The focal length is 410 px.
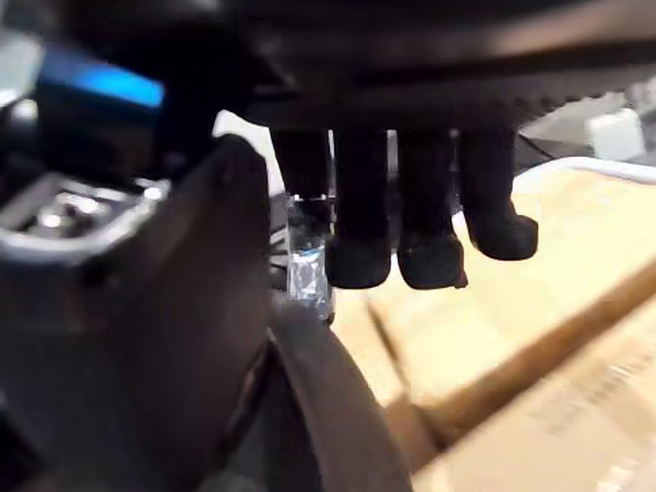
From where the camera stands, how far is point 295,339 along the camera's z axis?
8.0 cm

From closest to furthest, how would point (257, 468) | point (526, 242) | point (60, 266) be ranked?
point (60, 266) < point (257, 468) < point (526, 242)

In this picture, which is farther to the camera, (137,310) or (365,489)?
(365,489)

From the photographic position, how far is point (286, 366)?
75mm

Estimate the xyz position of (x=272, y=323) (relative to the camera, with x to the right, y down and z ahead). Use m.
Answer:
(-0.010, 0.014, 0.077)

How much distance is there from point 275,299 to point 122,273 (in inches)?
1.49

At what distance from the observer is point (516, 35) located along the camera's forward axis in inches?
1.76

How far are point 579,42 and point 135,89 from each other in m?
0.055

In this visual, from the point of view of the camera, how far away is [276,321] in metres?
0.079

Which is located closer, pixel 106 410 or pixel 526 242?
pixel 106 410

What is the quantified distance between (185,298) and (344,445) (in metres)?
0.040

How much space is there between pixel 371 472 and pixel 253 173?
2.24 inches

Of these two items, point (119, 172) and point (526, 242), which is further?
point (526, 242)

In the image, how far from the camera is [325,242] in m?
0.114

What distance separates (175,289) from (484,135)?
81 millimetres

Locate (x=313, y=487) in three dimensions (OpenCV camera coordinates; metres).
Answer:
(-0.002, 0.039, 0.068)

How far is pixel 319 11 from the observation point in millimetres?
44

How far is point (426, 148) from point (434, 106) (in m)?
0.046

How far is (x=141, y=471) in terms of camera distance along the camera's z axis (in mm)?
60

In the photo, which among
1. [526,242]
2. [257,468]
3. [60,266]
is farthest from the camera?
[526,242]

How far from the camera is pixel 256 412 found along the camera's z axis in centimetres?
7.2

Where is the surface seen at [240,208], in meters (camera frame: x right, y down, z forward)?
(-0.013, -0.005, 0.063)

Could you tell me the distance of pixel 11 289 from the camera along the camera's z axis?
48 mm
